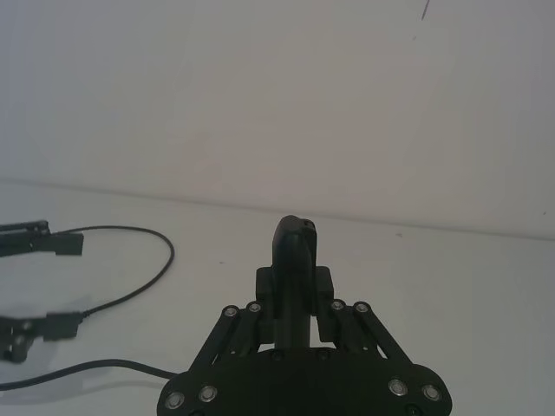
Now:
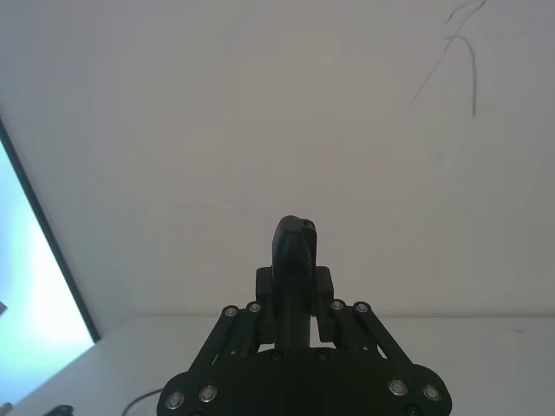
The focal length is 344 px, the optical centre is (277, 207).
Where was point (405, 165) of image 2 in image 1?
[344, 56]
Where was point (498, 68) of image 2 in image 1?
out of view
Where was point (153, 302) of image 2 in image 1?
[20, 166]
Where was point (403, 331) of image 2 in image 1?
hidden
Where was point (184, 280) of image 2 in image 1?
[66, 143]
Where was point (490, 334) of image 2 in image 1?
[376, 234]
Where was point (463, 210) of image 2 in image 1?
[384, 115]
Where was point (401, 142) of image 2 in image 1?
[348, 28]
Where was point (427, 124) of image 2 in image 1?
[377, 14]
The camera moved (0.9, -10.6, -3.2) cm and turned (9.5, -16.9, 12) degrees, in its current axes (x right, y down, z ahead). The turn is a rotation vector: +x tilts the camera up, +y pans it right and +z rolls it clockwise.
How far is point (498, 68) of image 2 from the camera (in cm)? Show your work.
Match in image 1: out of view, so can't triangulate
Depth by eye ≈ 43.0 cm
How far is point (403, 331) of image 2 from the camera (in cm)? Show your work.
Match in image 1: hidden, so can't triangulate
Depth by eye ≈ 54.3 cm
